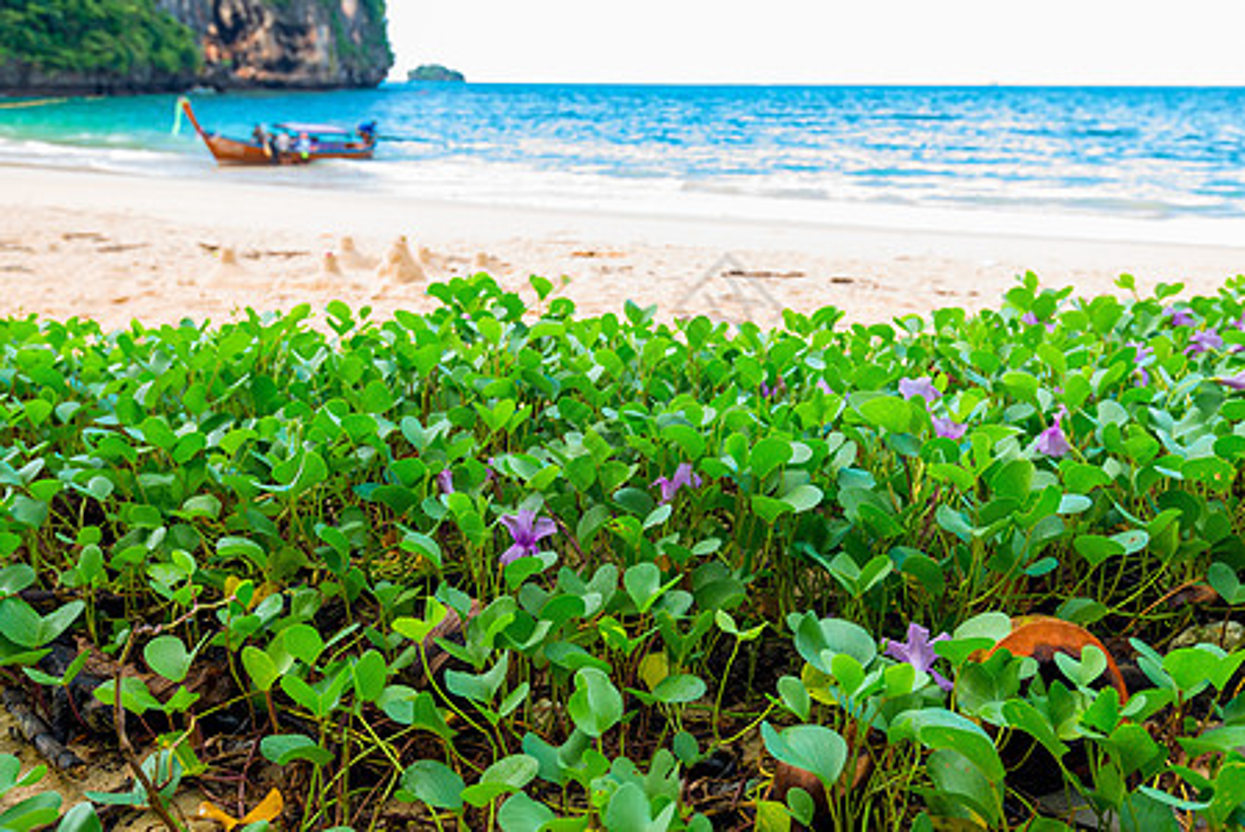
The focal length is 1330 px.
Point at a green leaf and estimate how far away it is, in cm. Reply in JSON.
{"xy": [808, 750], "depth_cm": 89.9}
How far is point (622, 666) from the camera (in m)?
0.976
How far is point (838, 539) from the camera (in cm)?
98.9
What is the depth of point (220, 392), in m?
1.095
